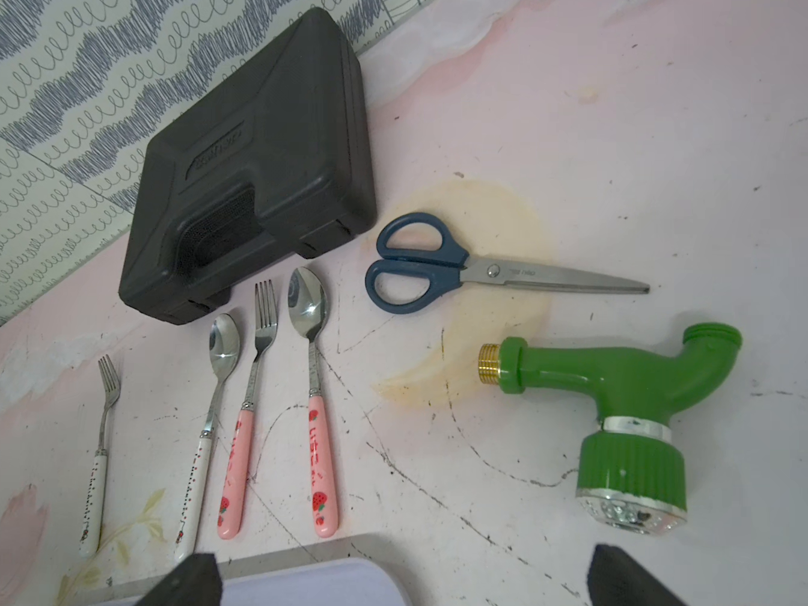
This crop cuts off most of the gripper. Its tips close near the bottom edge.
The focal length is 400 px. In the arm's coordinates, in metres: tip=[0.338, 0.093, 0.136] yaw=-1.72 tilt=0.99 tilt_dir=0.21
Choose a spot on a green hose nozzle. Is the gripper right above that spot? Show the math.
Green hose nozzle: at (630, 475)
Spot straight below the gripper: (522, 560)
Offset right in the image ≈ 0.051 m
Offset up in the image ≈ 0.028 m
Image right, in the arm's axes = (cos(yaw), sin(yaw)) = (cos(-1.72), sin(-1.72)) = (-0.149, -0.989)
Image up, in the arm's axes = (-sin(yaw), cos(yaw)) = (0.989, -0.149)
Move = offset right × image right + offset up × image up = 0.051 × (-0.149, -0.989) + 0.028 × (0.989, -0.149) = (0.020, -0.055) m
New position = tip + move = (0.338, 0.093) + (0.020, -0.055) = (0.358, 0.038) m
Length of the move = √(0.020² + (-0.055)²) = 0.059 m
Lined up (within 0.02 m)? 0.059 ≥ 0.02, so no
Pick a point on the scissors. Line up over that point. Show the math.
Scissors: at (446, 264)
Spot straight below the gripper: (522, 560)
Offset right in the image ≈ -0.025 m
Offset up in the image ≈ 0.156 m
Image right, in the arm's axes = (cos(yaw), sin(yaw)) = (cos(-1.72), sin(-1.72)) = (-0.149, -0.989)
Image up, in the arm's axes = (-sin(yaw), cos(yaw)) = (0.989, -0.149)
Move = offset right × image right + offset up × image up = -0.025 × (-0.149, -0.989) + 0.156 × (0.989, -0.149) = (0.158, 0.001) m
New position = tip + move = (0.338, 0.093) + (0.158, 0.001) = (0.496, 0.094) m
Length of the move = √(0.158² + 0.001²) = 0.158 m
Already lined up (within 0.02 m)? 0.158 ≥ 0.02, so no
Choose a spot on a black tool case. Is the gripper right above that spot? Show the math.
Black tool case: at (258, 169)
Spot straight below the gripper: (522, 560)
Offset right in the image ≈ -0.145 m
Offset up in the image ≈ 0.235 m
Image right, in the arm's axes = (cos(yaw), sin(yaw)) = (cos(-1.72), sin(-1.72)) = (-0.149, -0.989)
Image up, in the arm's axes = (-sin(yaw), cos(yaw)) = (0.989, -0.149)
Move = offset right × image right + offset up × image up = -0.145 × (-0.149, -0.989) + 0.235 × (0.989, -0.149) = (0.254, 0.108) m
New position = tip + move = (0.338, 0.093) + (0.254, 0.108) = (0.592, 0.201) m
Length of the move = √(0.254² + 0.108²) = 0.276 m
Lined up (within 0.02 m)? 0.276 ≥ 0.02, so no
